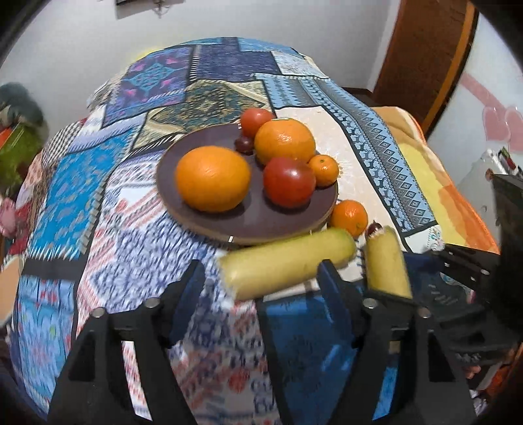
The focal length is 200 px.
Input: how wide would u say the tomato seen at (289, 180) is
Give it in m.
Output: I'd say 0.046 m.
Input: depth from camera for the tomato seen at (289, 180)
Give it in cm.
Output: That's 16.6 cm.
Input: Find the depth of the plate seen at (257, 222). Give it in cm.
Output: The depth is 17.8 cm.
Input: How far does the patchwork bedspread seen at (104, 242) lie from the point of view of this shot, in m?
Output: The depth is 0.155 m.
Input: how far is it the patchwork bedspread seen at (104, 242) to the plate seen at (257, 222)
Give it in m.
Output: Looks like 0.159 m.
